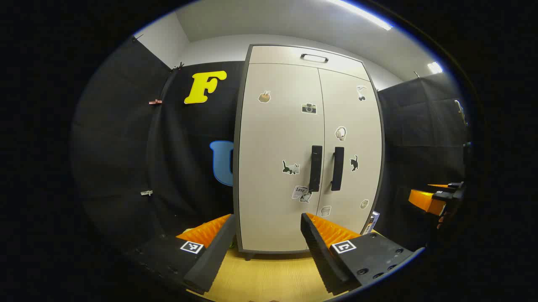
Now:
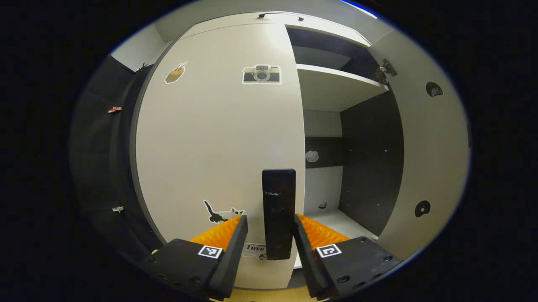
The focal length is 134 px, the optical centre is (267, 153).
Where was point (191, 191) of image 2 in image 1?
[277, 155]
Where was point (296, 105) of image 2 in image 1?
[321, 123]
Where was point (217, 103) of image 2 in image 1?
[291, 119]
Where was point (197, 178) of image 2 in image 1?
[281, 149]
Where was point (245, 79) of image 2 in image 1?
[302, 110]
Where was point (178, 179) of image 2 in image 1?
[270, 150]
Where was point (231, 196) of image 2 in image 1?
[295, 157]
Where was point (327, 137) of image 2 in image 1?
hidden
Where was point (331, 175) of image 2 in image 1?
hidden
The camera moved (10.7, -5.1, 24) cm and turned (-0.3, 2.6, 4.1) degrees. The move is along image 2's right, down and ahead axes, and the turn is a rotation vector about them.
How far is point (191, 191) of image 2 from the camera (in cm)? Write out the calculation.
In image 1: (277, 155)
Lens distortion: too large to triangulate
Depth by eye ≈ 14.5 cm
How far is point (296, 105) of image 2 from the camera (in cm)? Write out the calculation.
In image 1: (321, 123)
Lens distortion: too large to triangulate
Depth by eye ≈ 15.0 cm
